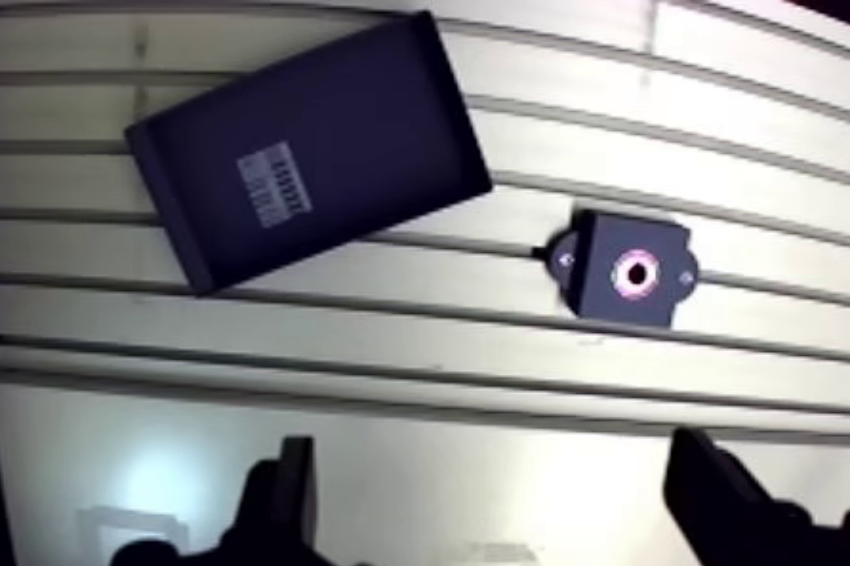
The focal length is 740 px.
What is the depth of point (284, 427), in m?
0.54
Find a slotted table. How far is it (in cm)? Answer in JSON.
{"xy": [324, 389], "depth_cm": 54.0}
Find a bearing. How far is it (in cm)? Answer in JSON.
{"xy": [633, 271], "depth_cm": 48.7}
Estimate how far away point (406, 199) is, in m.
0.48
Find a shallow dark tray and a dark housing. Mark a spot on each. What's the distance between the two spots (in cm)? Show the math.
Shallow dark tray: at (305, 174), depth ≈ 47.4 cm
Dark housing: at (593, 286), depth ≈ 48.6 cm
Gap across the image ≈ 21.0 cm
Depth gap = 48.6 − 47.4 = 1.2 cm
Distance = √(gap across the image² + depth gap²) = √(21.0² + 1.2²) = 21.0 cm
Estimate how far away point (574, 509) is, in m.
0.57
